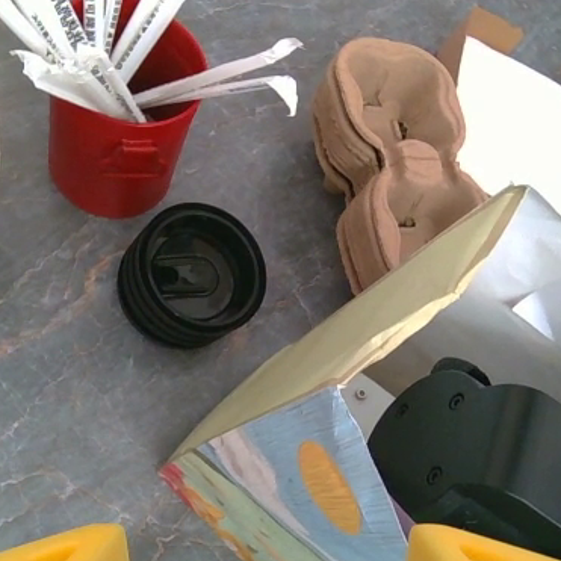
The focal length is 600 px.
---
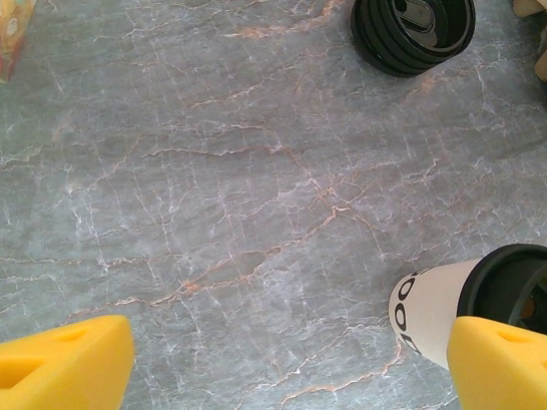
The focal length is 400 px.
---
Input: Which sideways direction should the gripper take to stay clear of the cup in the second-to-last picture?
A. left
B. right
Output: B. right
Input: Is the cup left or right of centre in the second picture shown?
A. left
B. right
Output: B. right
